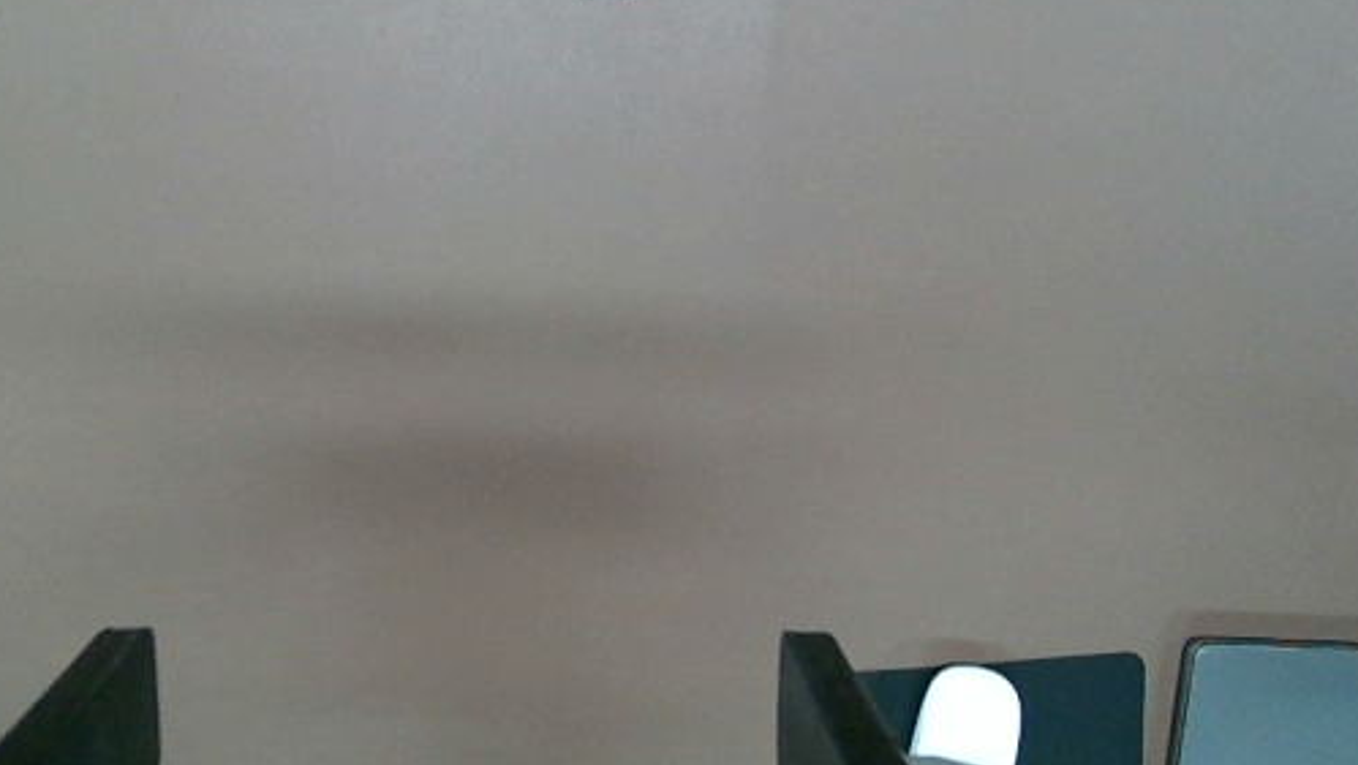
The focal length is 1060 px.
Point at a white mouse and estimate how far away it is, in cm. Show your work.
Pixel: (964, 709)
Edges: (919, 705), (1019, 731)
Size in the image = sqrt((1019 - 919)^2 + (731 - 705)^2) = 103 px
Actual size: about 6.0 cm
Depth = focal length * actual size / size in the image = 1060 * 6.0 / 103 = 61.7 cm
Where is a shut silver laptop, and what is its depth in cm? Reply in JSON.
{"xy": [1291, 736], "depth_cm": 61.1}
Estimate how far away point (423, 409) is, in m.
0.585
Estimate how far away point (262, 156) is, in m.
0.565
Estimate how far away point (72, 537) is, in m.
0.593
